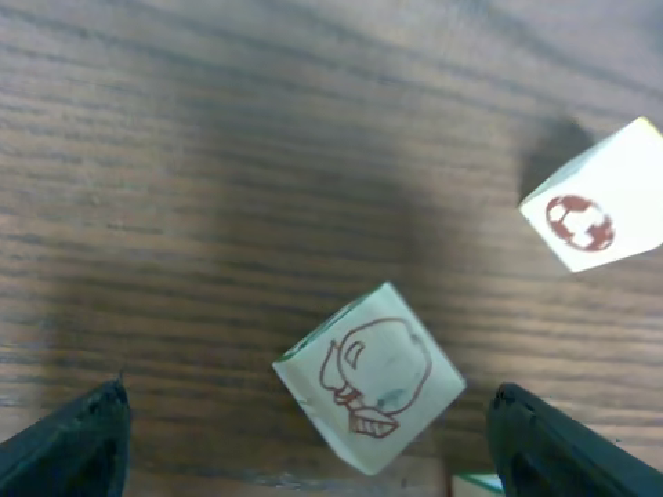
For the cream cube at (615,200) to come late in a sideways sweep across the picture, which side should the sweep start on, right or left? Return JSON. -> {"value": "left"}
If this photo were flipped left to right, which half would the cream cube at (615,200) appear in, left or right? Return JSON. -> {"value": "left"}
